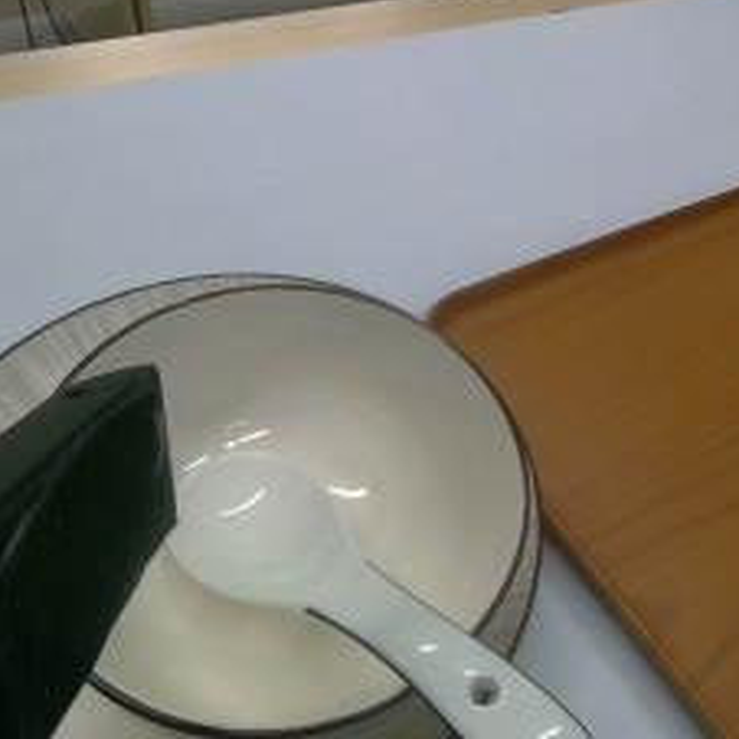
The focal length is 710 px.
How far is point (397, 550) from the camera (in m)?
0.192
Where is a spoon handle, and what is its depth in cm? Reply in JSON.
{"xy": [488, 701], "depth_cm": 12.8}
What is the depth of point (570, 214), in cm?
36.8
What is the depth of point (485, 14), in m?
0.569
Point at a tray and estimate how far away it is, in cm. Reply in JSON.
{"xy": [662, 344], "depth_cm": 30.5}
